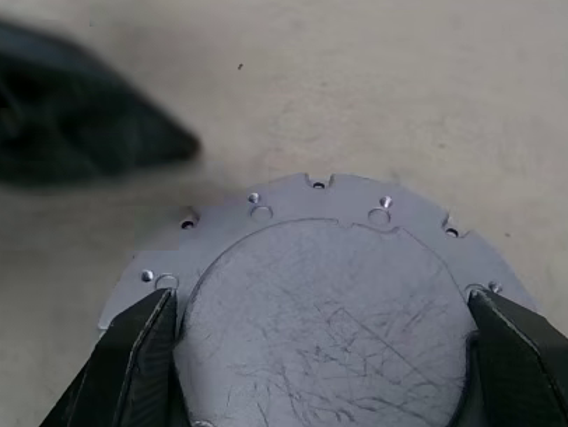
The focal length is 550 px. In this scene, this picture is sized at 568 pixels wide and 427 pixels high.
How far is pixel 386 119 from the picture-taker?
0.182 metres

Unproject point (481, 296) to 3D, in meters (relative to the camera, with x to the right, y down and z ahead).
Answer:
(0.036, 0.015, 0.101)

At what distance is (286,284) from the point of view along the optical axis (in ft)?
0.344

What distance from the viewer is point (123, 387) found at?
73 millimetres

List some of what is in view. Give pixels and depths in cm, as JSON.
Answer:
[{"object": "motor housing", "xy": [318, 361], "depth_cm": 9.5}]

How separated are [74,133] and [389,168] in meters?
0.095

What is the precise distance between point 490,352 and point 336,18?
6.20 inches

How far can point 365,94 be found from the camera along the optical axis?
0.189 metres

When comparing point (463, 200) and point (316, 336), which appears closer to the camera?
point (316, 336)

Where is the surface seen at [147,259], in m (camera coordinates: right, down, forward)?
(-0.028, 0.009, 0.112)

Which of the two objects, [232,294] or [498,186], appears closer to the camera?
[232,294]

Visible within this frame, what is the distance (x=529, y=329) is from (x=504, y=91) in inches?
4.99

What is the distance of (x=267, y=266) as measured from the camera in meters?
0.107

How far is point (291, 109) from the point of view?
0.183 metres

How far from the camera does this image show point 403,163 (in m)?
0.170

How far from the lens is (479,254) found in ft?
0.377

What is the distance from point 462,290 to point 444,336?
13mm

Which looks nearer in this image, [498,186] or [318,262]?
[318,262]
